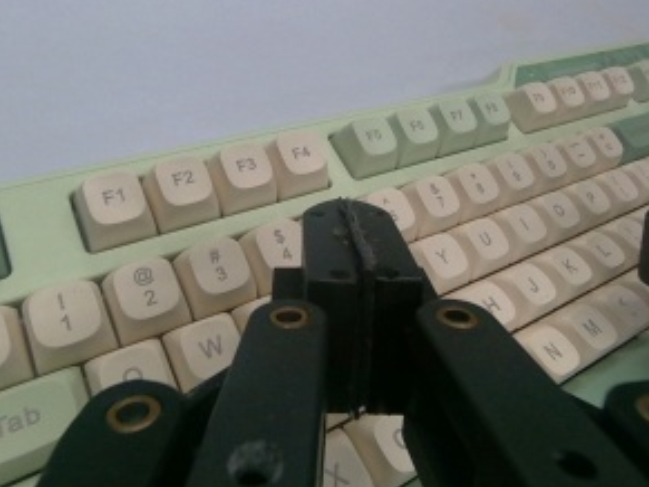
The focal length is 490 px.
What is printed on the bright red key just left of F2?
F1, but that key is cream, not red.
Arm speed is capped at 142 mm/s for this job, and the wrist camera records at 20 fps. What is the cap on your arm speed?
My arm speed is capped at 142 mm/s.
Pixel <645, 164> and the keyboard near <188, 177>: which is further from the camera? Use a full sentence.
For pixel <645, 164> versus the keyboard near <188, 177>, the deeper object is pixel <645, 164>.
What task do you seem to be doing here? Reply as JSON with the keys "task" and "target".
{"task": "probably pressing keys with the closed gripper", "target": "keyboard"}
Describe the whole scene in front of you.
A pale green keyboard with cream and green keycaps sits on a plain, pale surface. My black gripper reaches over it from the bottom of the view, with its fingers closed together and hiding some of the keys.
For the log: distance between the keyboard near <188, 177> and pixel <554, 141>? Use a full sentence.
The distance of the keyboard near <188, 177> from pixel <554, 141> is about 14.4 centimetres.
